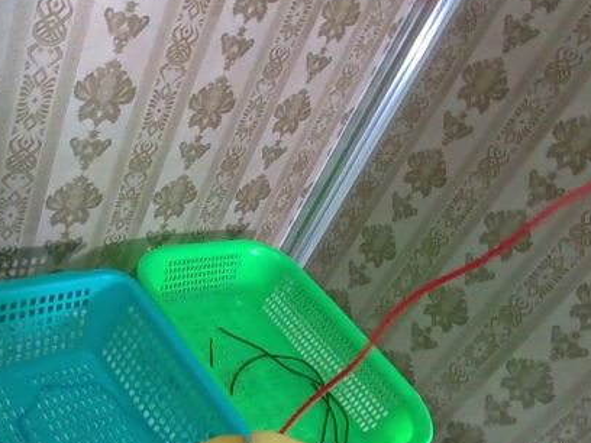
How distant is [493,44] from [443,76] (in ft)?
0.238

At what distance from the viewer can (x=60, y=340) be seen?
611 mm

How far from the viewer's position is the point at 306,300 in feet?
2.675

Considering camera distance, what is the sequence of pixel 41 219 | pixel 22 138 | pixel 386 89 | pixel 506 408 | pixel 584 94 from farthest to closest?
pixel 386 89, pixel 506 408, pixel 584 94, pixel 41 219, pixel 22 138

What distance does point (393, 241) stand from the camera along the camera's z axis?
2.846ft

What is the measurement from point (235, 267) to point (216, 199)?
0.112 meters

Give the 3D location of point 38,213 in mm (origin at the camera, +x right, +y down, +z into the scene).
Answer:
(-280, -9, 592)

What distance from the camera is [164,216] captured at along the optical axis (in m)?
0.729

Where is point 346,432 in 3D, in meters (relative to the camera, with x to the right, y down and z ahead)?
(0.067, 0.277, 0.733)

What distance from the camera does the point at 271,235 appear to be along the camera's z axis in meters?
0.933

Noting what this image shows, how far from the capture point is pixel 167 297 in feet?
2.476

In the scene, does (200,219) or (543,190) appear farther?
(200,219)

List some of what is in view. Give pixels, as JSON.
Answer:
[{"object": "red cable", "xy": [441, 281]}]

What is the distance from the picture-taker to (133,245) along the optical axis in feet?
2.385

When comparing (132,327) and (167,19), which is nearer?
(167,19)

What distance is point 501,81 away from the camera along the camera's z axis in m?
0.752

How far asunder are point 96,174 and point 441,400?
575mm

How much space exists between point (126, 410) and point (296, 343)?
0.288 metres
